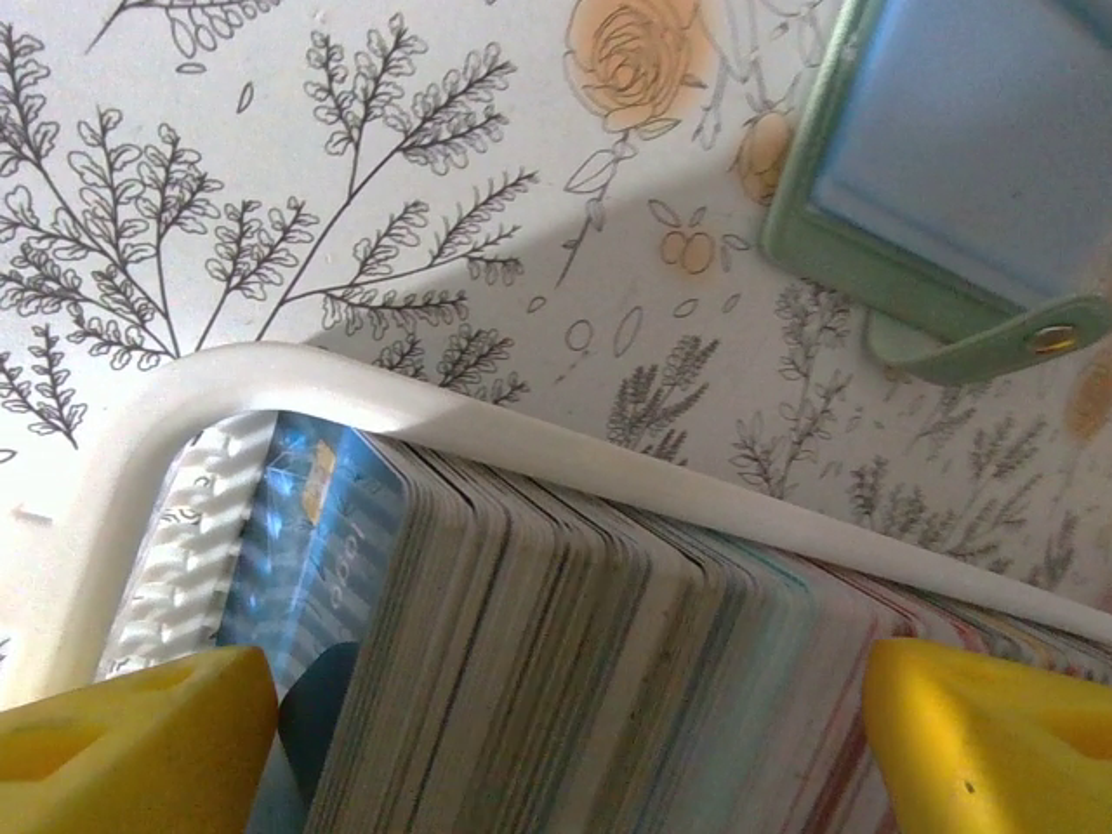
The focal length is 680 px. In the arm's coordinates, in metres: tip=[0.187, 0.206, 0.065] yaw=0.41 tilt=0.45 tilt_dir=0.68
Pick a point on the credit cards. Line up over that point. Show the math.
Credit cards: at (608, 661)
Going straight down, the gripper lands at: (569, 675)
Gap right in the image ≈ 0.005 m
Gap up in the image ≈ 0.002 m
Image right, in the arm's axes = (cos(yaw), sin(yaw)) = (cos(0.41), sin(0.41)) = (0.917, 0.399)
Image up, in the arm's axes = (-sin(yaw), cos(yaw)) = (-0.399, 0.917)
Move = gap right × image right + gap up × image up = 0.005 × (0.917, 0.399) + 0.002 × (-0.399, 0.917) = (0.004, 0.004) m
Target = tip + move = (0.187, 0.206) + (0.004, 0.004) = (0.191, 0.210) m
Distance to move = √(0.004² + 0.004²) = 0.006 m
Lined up already (within 0.02 m)? 0.006 < 0.02, so yes
